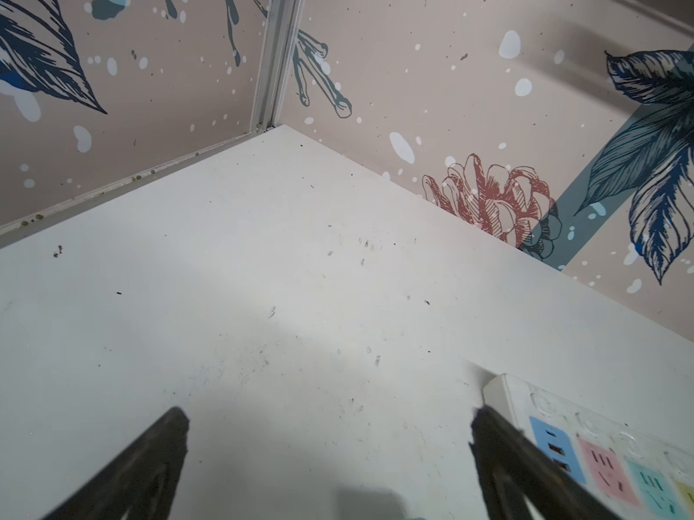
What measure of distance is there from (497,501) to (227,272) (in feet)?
0.768

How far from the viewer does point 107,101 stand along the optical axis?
29.3cm

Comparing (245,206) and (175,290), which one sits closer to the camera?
(175,290)

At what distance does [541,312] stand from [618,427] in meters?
0.168

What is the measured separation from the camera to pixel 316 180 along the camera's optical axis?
0.441 m

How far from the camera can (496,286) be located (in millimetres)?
421

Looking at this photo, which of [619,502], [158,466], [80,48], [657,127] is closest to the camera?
[158,466]

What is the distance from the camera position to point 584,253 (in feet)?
1.844

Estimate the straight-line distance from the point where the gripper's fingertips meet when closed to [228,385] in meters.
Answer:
0.127

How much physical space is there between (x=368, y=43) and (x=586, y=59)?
320 millimetres

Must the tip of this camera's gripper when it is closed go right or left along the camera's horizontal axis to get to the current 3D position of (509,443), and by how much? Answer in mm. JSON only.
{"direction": "right", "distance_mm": 49}

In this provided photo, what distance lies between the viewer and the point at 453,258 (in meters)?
0.430

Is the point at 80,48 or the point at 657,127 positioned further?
the point at 657,127

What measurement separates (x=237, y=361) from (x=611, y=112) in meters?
0.601

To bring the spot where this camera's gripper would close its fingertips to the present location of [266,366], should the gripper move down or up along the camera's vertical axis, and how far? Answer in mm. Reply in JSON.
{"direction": "down", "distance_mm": 25}

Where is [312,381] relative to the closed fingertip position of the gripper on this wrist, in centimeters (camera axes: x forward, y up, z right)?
(12.5, -3.7, -2.0)

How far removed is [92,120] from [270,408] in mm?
329

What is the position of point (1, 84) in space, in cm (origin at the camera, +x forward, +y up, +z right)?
(21.0, 13.0, -27.5)

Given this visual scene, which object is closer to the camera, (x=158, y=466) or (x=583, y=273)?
(x=158, y=466)

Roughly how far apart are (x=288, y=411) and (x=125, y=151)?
35.1 cm

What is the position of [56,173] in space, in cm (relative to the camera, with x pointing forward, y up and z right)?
(27.6, 8.3, -29.7)

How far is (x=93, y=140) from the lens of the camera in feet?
0.974

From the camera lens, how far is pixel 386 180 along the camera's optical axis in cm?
54.0

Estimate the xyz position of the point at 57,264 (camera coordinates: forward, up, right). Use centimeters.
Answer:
(20.2, -0.3, -21.4)

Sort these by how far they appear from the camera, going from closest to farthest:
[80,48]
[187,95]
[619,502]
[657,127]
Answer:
[619,502] → [80,48] → [187,95] → [657,127]

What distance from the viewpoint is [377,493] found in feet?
0.614

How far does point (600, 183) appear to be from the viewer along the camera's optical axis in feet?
1.659
